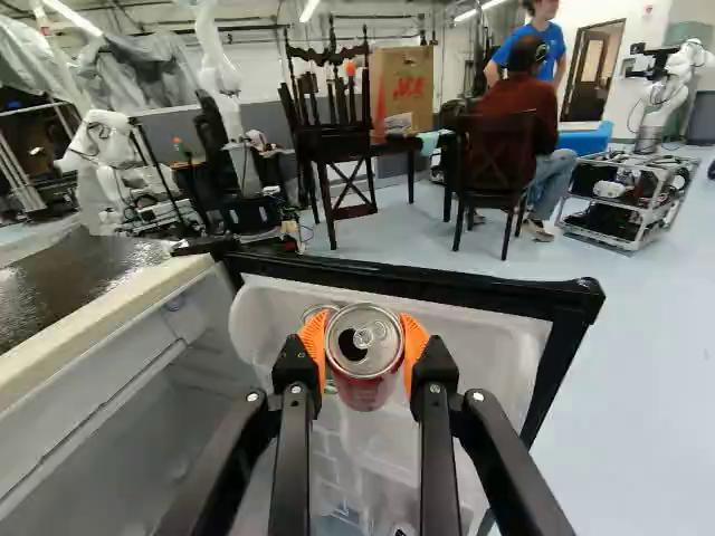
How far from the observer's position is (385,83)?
80.24 inches

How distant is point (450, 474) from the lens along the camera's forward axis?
0.090 meters

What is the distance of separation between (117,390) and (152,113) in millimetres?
3392

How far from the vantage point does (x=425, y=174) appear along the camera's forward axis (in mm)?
4016

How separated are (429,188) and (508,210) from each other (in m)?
2.105

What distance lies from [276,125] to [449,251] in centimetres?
247.3

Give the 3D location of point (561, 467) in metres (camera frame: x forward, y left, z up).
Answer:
(0.800, -0.588, -0.576)

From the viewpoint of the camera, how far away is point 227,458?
0.312ft

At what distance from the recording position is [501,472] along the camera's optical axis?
9.4cm

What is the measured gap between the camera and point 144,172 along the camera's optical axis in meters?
2.094

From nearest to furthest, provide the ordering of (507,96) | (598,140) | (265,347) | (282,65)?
(265,347) → (507,96) → (598,140) → (282,65)

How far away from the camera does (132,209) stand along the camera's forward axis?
1.976 meters

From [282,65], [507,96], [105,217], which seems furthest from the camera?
[282,65]

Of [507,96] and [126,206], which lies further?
[126,206]

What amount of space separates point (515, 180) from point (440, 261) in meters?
0.684

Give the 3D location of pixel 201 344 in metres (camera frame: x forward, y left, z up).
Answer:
(0.537, 0.337, -0.133)

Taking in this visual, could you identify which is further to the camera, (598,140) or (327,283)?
(598,140)

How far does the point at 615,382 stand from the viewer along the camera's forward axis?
1022 millimetres

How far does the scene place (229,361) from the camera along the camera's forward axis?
21.33 inches

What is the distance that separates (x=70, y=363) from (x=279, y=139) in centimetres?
338.7

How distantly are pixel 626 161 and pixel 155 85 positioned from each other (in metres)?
4.755

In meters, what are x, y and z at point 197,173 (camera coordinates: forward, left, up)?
(2.533, 1.635, 1.002)

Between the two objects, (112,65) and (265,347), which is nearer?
(265,347)
